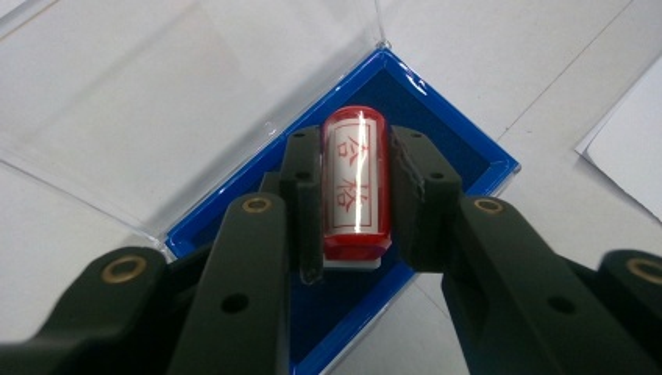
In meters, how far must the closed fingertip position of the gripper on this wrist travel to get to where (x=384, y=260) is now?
0.048

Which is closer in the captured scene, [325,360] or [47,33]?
[325,360]

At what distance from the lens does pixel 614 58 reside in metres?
0.175

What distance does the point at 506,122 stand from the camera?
0.167m

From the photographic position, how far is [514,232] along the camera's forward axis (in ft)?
0.231

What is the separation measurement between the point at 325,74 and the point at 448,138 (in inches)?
2.76

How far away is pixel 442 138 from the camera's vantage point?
15.0 centimetres

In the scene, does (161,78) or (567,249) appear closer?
(567,249)

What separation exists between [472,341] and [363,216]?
43 mm

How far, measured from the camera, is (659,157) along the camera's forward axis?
0.526ft

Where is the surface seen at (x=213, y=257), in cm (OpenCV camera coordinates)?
(-2.2, 1.3, 6.3)

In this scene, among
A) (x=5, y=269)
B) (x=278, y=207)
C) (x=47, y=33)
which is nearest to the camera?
(x=278, y=207)

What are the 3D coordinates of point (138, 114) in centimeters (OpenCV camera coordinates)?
(-9.7, -3.7, 16.9)

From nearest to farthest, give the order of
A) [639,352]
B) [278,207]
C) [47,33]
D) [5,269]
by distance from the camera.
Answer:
[639,352]
[278,207]
[5,269]
[47,33]

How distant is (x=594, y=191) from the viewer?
6.25 inches

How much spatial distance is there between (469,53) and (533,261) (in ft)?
0.479

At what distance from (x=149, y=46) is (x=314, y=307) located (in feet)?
0.518

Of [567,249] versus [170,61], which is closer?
[567,249]

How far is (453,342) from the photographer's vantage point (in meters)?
0.144

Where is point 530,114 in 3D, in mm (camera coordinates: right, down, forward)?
(99, -36, 168)

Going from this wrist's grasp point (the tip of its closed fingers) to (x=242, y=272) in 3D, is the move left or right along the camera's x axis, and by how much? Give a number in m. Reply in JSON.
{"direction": "left", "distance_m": 0.020}

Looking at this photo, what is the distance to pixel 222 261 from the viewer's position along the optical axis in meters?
0.062

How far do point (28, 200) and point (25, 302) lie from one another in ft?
0.152

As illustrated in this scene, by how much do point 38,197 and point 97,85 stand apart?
0.203ft

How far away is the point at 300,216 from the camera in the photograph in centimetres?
8.5

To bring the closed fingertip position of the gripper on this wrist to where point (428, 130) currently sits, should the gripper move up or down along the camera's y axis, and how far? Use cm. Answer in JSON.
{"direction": "up", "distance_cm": 2.1}

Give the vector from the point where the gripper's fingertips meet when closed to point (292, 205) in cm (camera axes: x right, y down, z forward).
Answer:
(-1.4, 0.9, -2.3)
